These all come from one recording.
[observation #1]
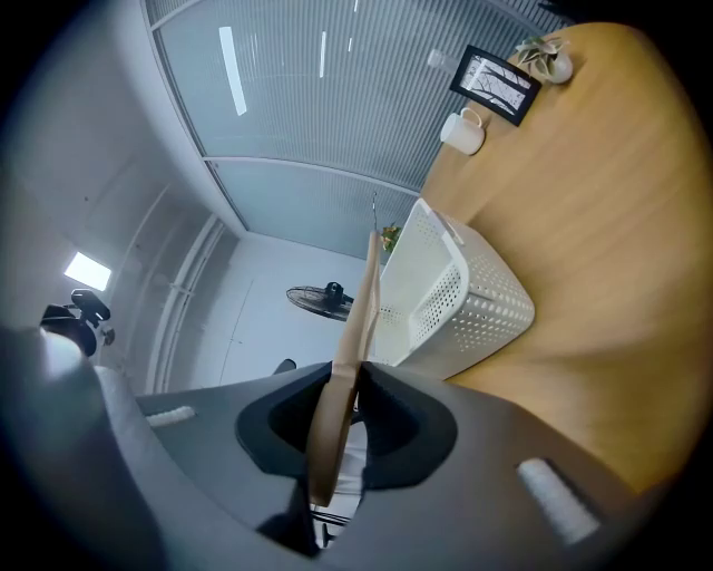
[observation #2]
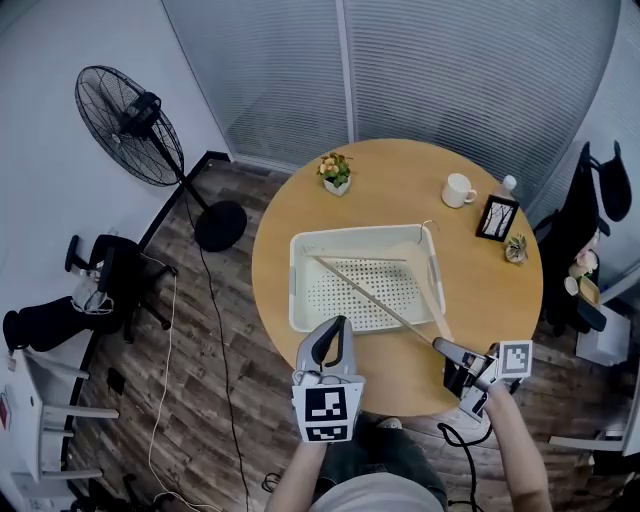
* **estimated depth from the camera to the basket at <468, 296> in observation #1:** 12.7 cm.
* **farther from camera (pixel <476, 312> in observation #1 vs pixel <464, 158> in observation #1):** Pixel <464, 158> in observation #1.
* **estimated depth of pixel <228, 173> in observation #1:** 102.7 cm.
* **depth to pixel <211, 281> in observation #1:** 186.3 cm.
